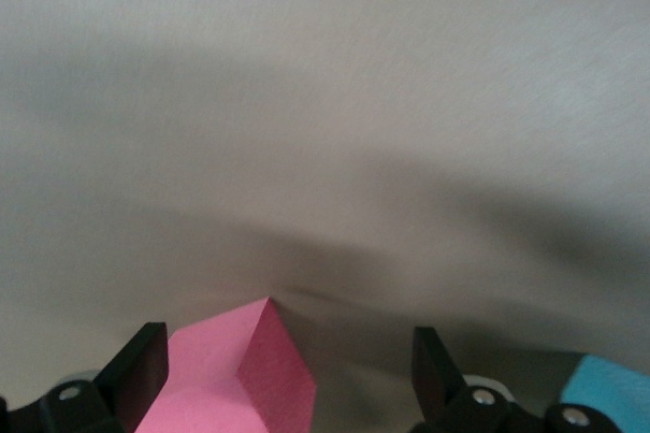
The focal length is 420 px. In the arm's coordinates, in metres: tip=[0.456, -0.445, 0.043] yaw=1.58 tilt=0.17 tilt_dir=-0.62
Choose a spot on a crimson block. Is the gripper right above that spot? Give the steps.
Crimson block: at (229, 389)
Going straight down, the gripper lands at: (306, 288)
Offset right in the image ~ -0.022 m
Offset up in the image ~ -0.013 m
Image right, in the arm's axes = (cos(yaw), sin(yaw)) = (cos(1.58), sin(1.58)) = (-0.009, 1.000)
Image up, in the arm's axes = (-sin(yaw), cos(yaw)) = (-1.000, -0.009)
Move = offset right * image right + offset up * image up = -0.022 * (-0.009, 1.000) + (-0.013) * (-1.000, -0.009) = (0.013, -0.022) m
New position = tip + move = (0.456, -0.445) + (0.013, -0.022) = (0.469, -0.467) m
Distance to move = sqrt(0.013**2 + (-0.022)**2) = 0.026 m
Lined up (within 0.02 m)? 0.026 >= 0.02, so no
